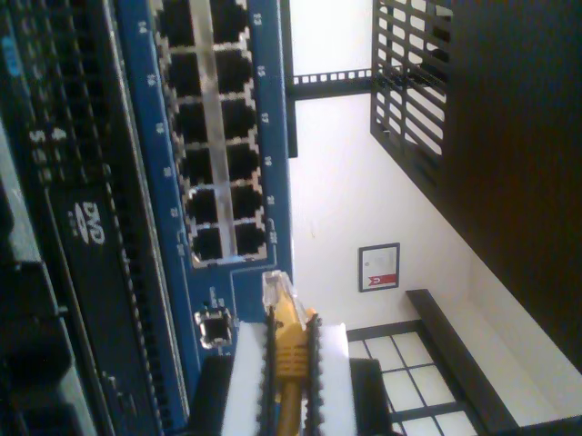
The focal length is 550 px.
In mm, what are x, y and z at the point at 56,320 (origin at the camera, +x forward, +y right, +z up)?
(178, -77, -33)

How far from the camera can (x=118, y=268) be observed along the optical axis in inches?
6.86

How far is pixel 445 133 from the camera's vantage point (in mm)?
428

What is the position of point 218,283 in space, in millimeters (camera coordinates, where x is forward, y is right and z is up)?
(199, -28, -24)

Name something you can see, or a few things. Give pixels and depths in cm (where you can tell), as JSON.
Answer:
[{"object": "blue switch", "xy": [241, 163], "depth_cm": 17.9}, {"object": "yellow cable", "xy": [289, 349]}]

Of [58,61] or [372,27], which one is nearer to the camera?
[58,61]

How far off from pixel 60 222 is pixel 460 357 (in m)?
3.155

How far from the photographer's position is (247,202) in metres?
0.186

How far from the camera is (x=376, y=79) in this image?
1.962 ft

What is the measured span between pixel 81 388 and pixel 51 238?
57 mm

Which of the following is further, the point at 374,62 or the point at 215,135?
the point at 374,62

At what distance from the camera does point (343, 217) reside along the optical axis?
124.49 inches

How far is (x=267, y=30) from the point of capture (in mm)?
161

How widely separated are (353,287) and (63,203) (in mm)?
3336

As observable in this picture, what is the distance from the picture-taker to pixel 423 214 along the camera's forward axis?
3.261 meters

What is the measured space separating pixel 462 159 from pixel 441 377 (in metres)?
2.857

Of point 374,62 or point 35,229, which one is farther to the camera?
point 374,62

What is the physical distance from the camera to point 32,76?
143mm
